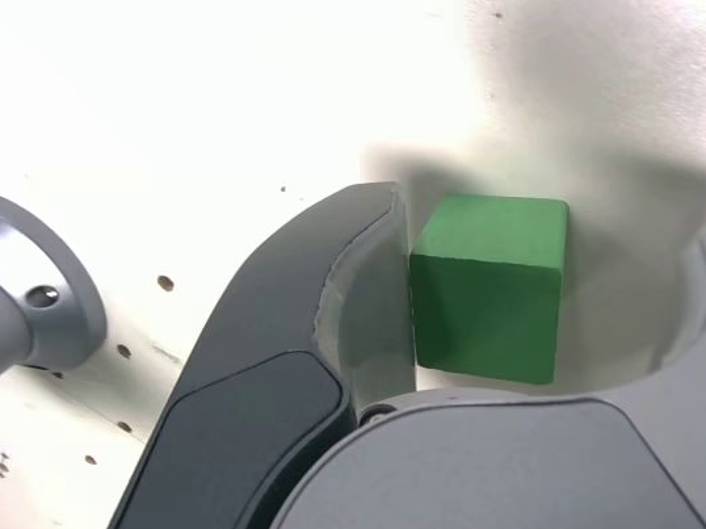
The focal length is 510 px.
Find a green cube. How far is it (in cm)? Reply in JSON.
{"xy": [491, 294], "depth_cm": 13.3}
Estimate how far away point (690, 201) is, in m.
0.147
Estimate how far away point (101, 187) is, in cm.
21.8
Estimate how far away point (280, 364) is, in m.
0.074
